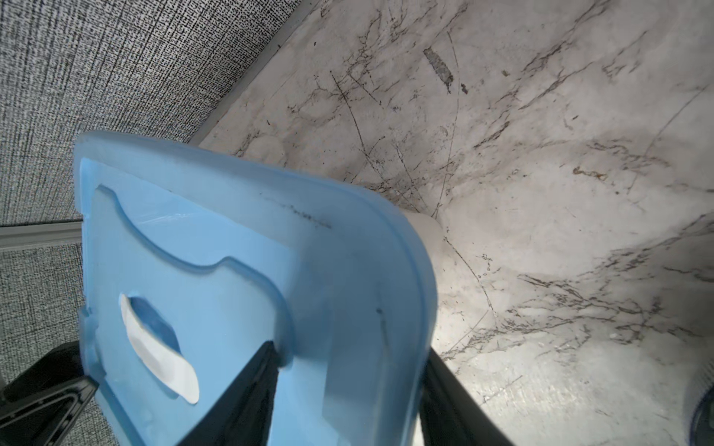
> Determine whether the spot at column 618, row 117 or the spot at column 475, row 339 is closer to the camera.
spot at column 618, row 117
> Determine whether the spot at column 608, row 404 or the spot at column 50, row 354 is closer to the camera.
spot at column 608, row 404
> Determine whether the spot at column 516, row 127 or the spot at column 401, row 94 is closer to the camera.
spot at column 516, row 127
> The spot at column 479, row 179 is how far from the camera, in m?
0.217
